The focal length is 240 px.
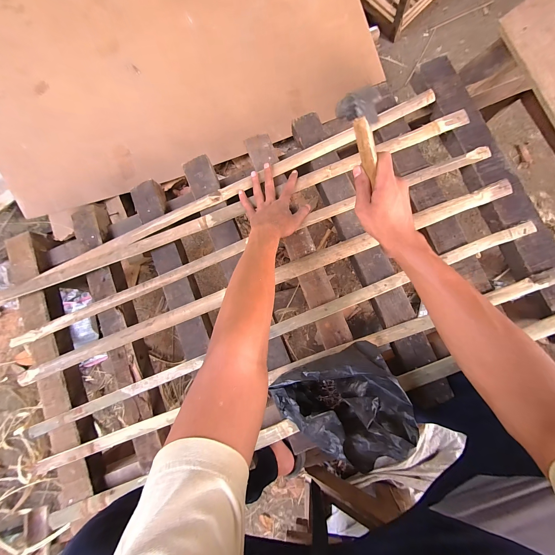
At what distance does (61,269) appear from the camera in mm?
532

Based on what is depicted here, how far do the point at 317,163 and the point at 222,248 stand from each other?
0.271 meters

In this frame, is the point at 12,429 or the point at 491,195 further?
the point at 12,429

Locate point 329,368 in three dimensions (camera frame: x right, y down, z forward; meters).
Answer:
(0.083, 0.145, 0.378)

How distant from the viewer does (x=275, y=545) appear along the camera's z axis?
1.180ft

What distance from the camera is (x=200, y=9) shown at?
2.547 feet

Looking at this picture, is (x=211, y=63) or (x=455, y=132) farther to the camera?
(x=211, y=63)

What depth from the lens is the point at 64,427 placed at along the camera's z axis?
488 millimetres

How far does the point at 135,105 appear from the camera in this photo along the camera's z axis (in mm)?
802

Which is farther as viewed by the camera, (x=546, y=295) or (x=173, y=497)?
(x=546, y=295)

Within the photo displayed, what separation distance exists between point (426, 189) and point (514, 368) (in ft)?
1.167

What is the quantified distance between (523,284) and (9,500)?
4.913 ft

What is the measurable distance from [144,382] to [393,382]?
18.48 inches

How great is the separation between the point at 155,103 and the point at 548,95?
3.343ft

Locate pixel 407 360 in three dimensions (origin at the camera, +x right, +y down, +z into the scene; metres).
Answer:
(0.240, 0.153, 0.438)

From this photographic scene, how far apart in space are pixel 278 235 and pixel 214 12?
911mm

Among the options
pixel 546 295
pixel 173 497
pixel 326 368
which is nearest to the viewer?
pixel 173 497

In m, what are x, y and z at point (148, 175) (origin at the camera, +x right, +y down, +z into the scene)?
(-0.459, -0.362, 0.846)

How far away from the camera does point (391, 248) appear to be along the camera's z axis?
0.336 metres

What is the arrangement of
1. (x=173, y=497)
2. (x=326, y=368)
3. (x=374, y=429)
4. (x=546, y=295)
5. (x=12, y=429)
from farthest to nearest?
1. (x=12, y=429)
2. (x=546, y=295)
3. (x=326, y=368)
4. (x=374, y=429)
5. (x=173, y=497)

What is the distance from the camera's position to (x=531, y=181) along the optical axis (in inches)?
30.74

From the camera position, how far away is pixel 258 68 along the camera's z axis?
0.817 m

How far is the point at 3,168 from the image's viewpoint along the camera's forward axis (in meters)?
0.733
